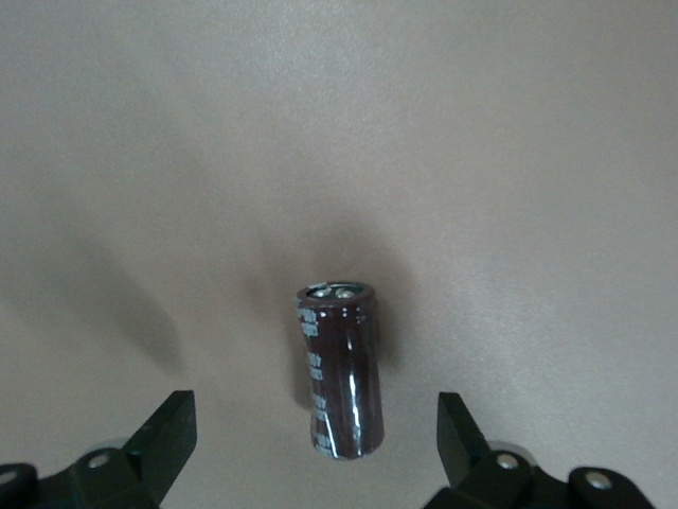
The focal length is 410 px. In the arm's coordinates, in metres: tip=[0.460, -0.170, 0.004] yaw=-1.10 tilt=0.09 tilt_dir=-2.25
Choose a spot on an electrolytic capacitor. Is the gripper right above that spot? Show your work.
Electrolytic capacitor: pixel (339, 366)
Going straight down, the gripper lands at: (316, 414)
Gap right in the image ≈ 0.010 m
Gap up in the image ≈ 0.027 m
Image right, in the arm's axes = (cos(yaw), sin(yaw)) = (cos(-1.10), sin(-1.10)) = (0.454, -0.891)
Image up, in the arm's axes = (-sin(yaw), cos(yaw)) = (0.891, 0.454)
Move = gap right × image right + gap up × image up = 0.010 × (0.454, -0.891) + 0.027 × (0.891, 0.454) = (0.029, 0.003) m
New position = tip + move = (0.460, -0.170) + (0.029, 0.003) = (0.489, -0.167) m
Distance to move = √(0.029² + 0.003²) = 0.029 m
Lined up (within 0.02 m)? 0.029 ≥ 0.02, so no
